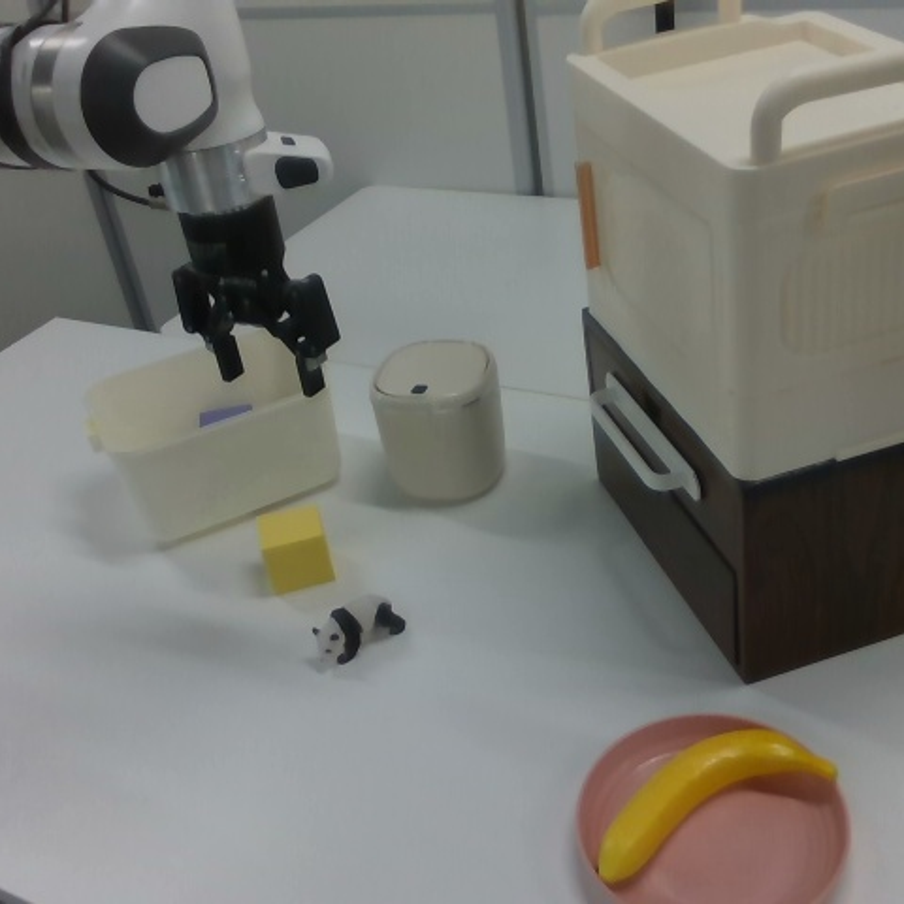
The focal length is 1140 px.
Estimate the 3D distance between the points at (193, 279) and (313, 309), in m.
0.127
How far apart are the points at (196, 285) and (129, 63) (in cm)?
25.2
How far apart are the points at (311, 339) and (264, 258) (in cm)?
7.3
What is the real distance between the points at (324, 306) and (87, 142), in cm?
22.9
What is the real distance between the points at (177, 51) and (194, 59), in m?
0.017
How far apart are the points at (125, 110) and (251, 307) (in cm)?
21.2
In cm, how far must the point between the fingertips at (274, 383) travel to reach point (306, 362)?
6.0
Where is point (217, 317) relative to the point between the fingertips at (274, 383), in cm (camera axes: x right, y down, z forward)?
-4.0, -5.3, -3.4
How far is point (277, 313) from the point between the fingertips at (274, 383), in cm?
7.6
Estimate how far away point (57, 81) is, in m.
0.734
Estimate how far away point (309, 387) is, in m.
0.948
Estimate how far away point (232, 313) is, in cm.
94.6
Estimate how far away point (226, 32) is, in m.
0.816
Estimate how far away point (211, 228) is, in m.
0.872
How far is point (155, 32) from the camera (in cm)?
76.0
